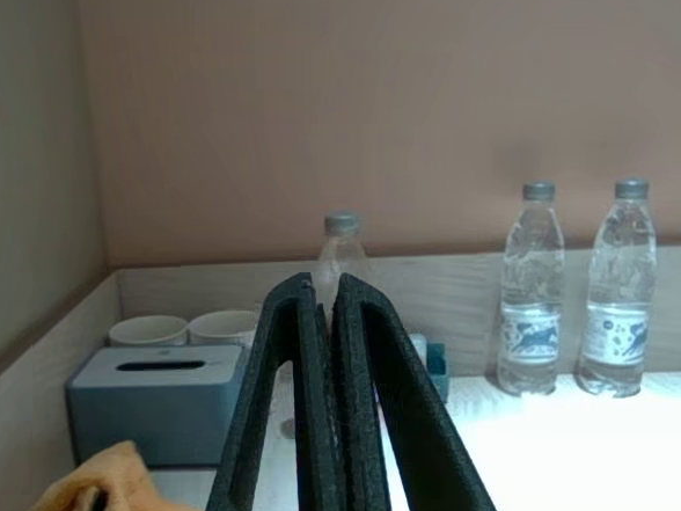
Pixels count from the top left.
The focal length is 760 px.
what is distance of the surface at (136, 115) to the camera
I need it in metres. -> I'd estimate 0.84 m.
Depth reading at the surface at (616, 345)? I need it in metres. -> 0.83 m.
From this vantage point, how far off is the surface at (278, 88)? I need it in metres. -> Looks like 0.84 m.
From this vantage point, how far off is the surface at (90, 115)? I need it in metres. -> About 0.83 m from the camera.
